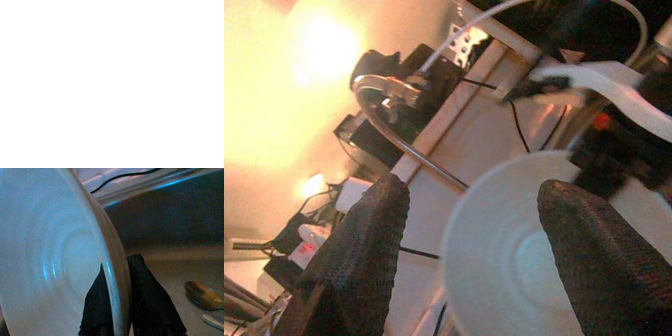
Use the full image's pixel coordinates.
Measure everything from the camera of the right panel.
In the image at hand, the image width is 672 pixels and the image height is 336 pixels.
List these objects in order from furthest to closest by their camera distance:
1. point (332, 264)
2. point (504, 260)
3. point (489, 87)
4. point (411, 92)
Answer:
point (489, 87) > point (411, 92) > point (504, 260) > point (332, 264)

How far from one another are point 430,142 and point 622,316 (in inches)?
20.80

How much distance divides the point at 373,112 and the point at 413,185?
0.163 meters

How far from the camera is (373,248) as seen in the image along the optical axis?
67 millimetres

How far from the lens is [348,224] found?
71mm

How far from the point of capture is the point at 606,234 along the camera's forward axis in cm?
6.6

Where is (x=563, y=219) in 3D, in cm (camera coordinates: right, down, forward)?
(3.3, 1.4, 8.4)

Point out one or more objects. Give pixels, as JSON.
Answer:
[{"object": "bowl", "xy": [531, 258]}]

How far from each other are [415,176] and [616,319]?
0.512 metres

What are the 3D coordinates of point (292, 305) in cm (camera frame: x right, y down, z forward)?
(-3.2, 2.7, 5.6)

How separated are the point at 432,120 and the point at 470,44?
0.226m

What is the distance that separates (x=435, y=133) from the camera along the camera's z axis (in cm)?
58.2

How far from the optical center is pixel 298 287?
0.059m

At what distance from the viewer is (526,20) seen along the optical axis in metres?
0.514

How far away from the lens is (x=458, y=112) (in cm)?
62.4

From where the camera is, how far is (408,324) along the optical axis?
0.498m

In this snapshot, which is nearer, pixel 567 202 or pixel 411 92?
pixel 567 202

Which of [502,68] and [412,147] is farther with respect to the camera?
[502,68]
